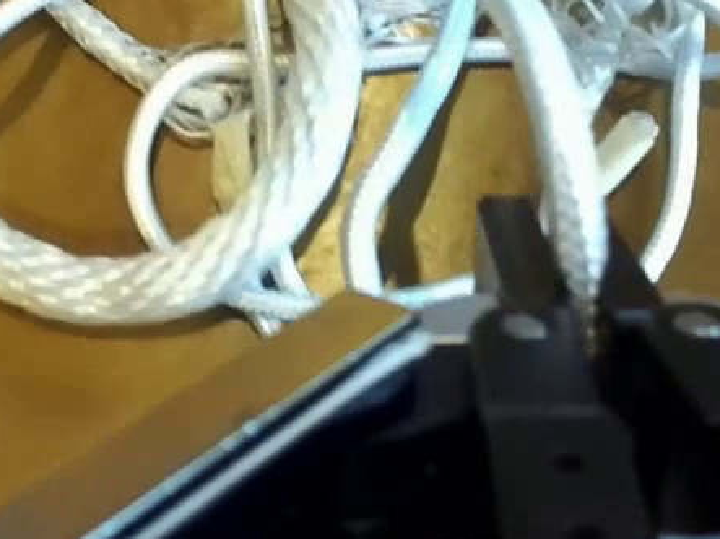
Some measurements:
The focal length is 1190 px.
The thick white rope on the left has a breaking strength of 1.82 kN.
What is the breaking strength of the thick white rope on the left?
Its breaking strength is 1.82 kN.
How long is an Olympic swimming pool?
50 metres
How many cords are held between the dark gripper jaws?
There is one cord between the jaws.
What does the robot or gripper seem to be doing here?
Gripping a white rope
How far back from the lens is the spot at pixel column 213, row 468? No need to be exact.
11 centimeters.
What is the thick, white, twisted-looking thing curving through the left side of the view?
It is a thick white rope.
